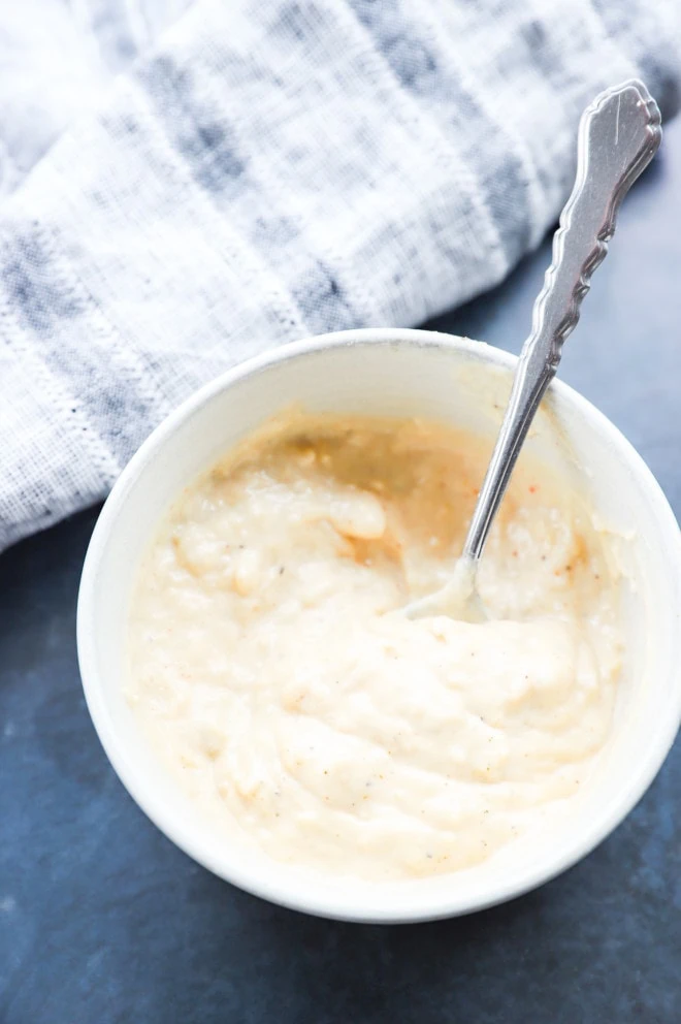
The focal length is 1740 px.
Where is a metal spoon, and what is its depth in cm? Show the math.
Pixel: (558, 306)
Edge pixels: (451, 615), (637, 83)
Apparent span = sqrt((637 - 451)^2 + (615 - 83)^2) = 564 px
Real span ≈ 10.5 cm
Depth = focal length * real span / apparent span = 1740 * 10.5 / 564 = 32.4 cm
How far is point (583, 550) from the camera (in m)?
0.343
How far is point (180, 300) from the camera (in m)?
0.365
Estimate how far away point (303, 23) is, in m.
0.370
